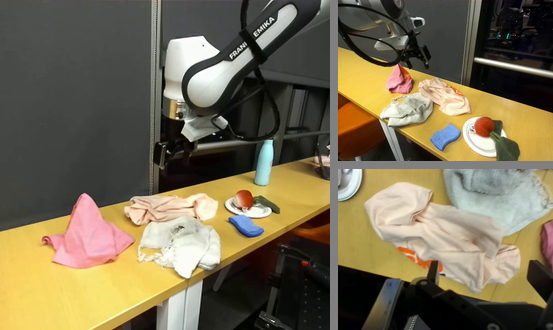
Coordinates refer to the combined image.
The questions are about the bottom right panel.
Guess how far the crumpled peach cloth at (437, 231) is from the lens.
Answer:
357 millimetres
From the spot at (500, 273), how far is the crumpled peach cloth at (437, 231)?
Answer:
174 millimetres
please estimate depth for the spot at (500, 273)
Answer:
374 millimetres
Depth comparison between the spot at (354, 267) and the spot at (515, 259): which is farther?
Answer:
the spot at (354, 267)
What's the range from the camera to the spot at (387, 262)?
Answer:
471 millimetres
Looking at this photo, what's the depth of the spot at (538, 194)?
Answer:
295 millimetres
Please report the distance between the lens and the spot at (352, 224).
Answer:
430 millimetres
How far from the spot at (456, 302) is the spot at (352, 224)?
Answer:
428 millimetres
